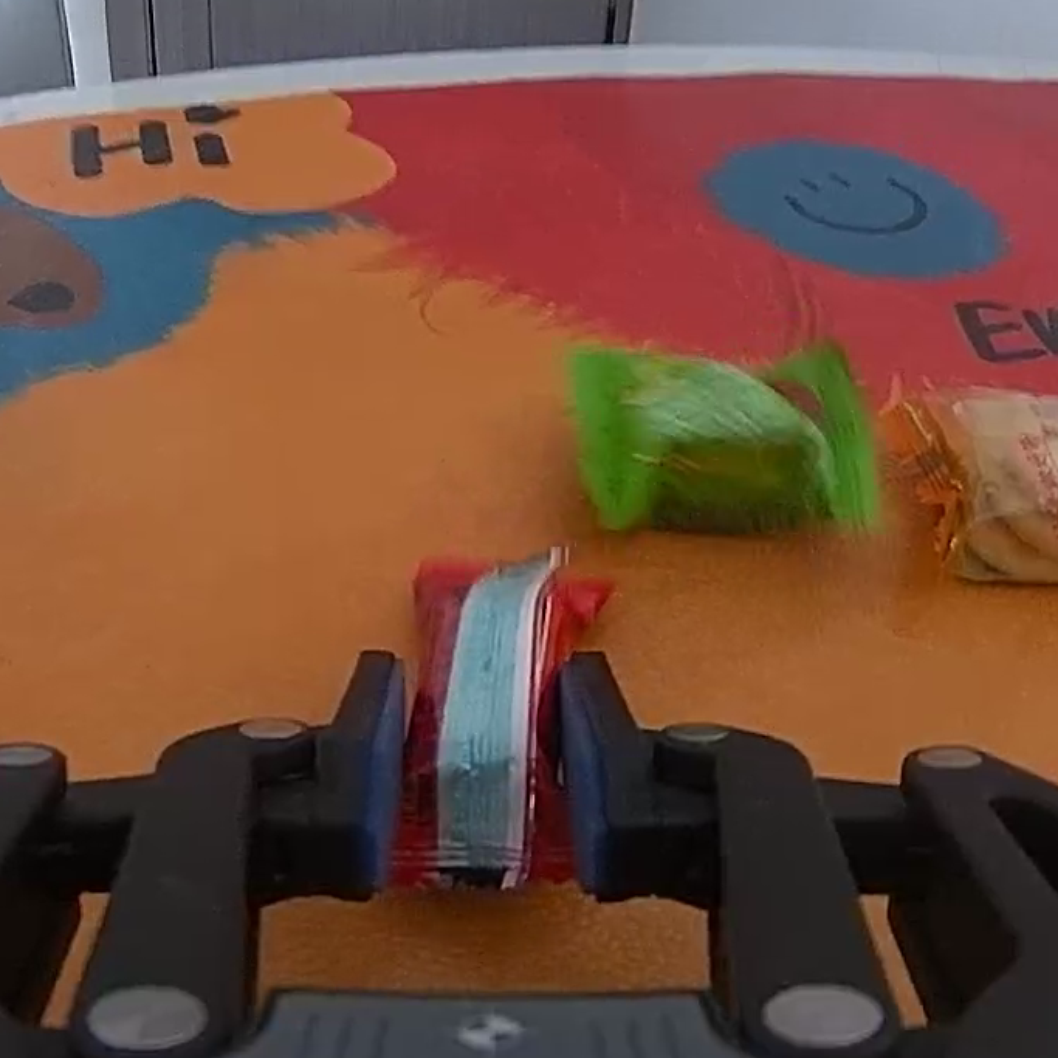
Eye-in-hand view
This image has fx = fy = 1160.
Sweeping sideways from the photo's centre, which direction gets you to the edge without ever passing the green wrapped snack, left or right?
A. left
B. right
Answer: A.
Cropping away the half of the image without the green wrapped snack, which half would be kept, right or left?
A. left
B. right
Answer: B.
